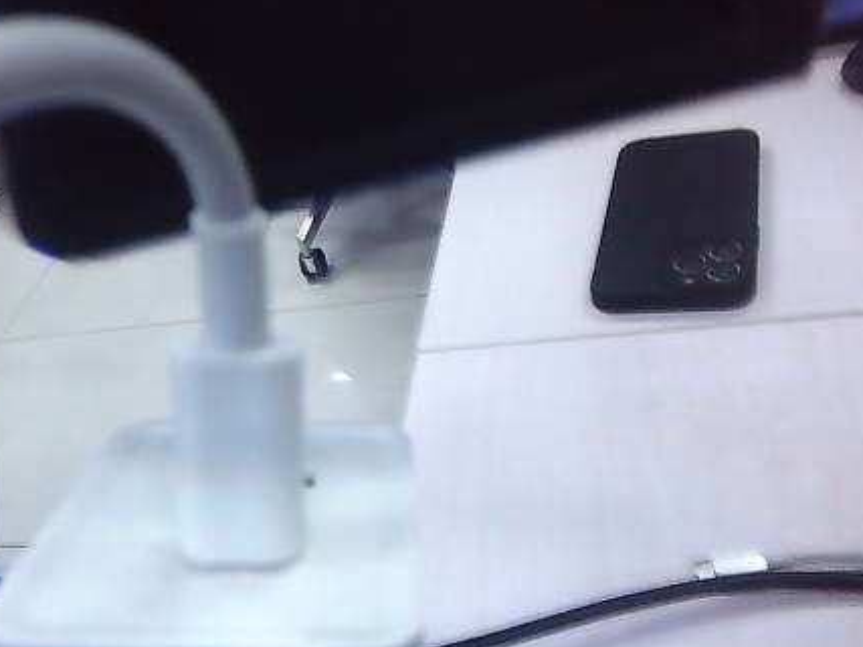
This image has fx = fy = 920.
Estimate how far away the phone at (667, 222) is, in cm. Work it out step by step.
Physical size ≈ 8.6 cm
Opposite edges: (603, 222), (758, 222)
Size in pixels = 758 - 603 = 155 px
Distance from the camera = focal length · physical size / size in pixels = 920 · 8.6 / 155 = 51.0 cm
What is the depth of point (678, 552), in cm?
39.2
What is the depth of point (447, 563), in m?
0.424
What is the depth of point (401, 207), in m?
2.123
